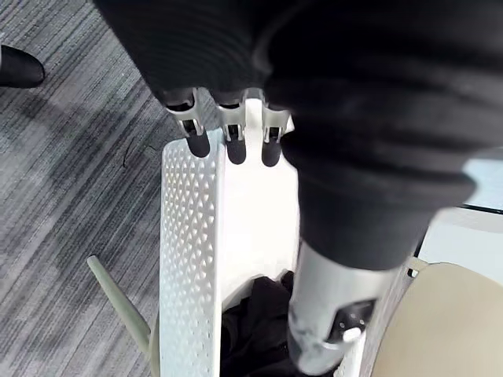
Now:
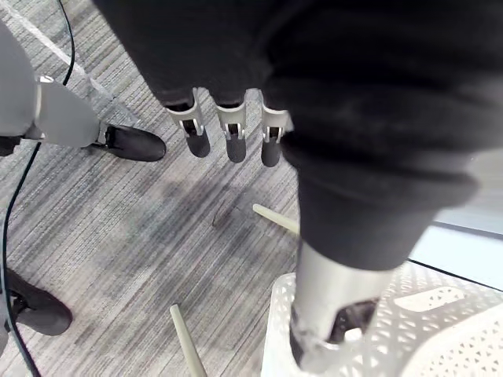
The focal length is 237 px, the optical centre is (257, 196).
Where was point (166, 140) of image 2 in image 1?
[43, 61]
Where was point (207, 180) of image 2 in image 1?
[107, 112]
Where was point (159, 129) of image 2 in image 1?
[32, 46]
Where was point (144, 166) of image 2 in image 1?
[18, 94]
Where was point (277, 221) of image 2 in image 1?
hidden
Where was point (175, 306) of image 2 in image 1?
[93, 258]
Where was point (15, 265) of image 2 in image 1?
out of view
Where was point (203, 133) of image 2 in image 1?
on the gripper
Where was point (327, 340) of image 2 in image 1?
on the gripper
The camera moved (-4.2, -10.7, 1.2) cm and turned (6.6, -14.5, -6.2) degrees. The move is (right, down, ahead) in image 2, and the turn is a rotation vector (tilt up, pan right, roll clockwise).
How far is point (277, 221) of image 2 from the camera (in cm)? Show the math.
In image 1: hidden, so can't triangulate
Depth by eye ≈ 55.9 cm
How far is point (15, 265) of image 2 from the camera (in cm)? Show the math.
In image 1: out of view, so can't triangulate
Depth by eye ≈ 47.4 cm
